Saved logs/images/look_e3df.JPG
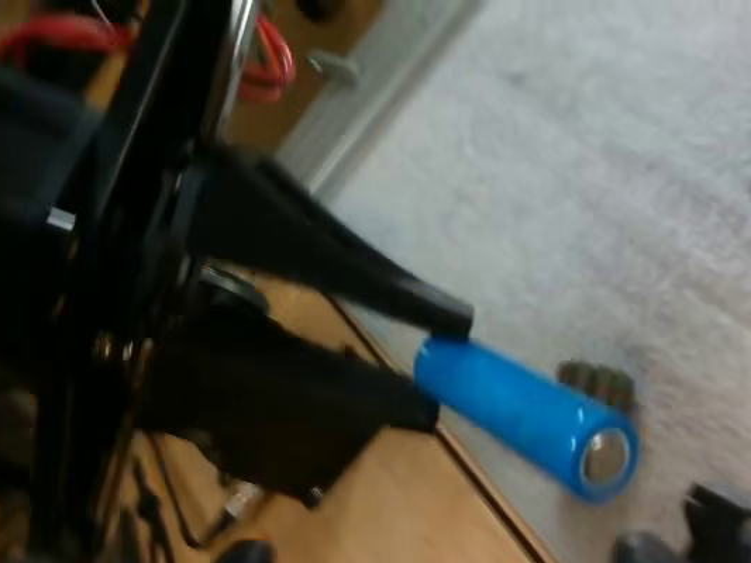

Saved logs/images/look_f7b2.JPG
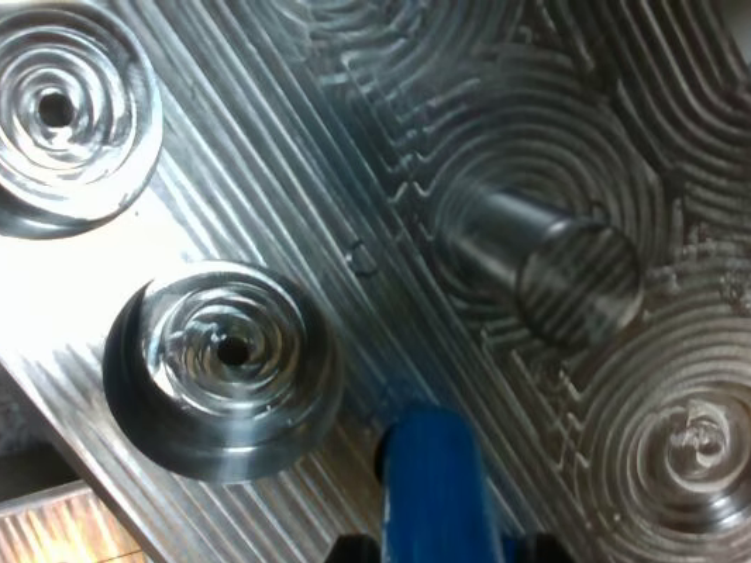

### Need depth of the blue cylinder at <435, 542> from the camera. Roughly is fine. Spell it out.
eleven centimetres

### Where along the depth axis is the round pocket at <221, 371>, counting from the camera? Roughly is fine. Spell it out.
sixteen centimetres

